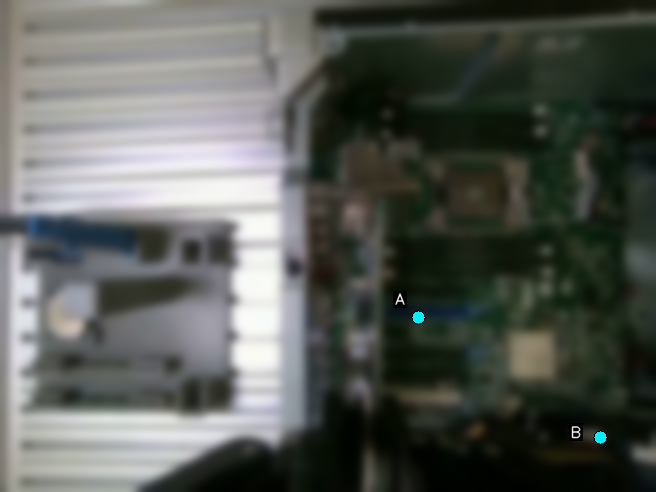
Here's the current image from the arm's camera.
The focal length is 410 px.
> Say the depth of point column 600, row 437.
34.6 centimetres
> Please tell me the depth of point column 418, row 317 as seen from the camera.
40.2 centimetres
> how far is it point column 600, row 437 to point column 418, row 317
18.3 centimetres
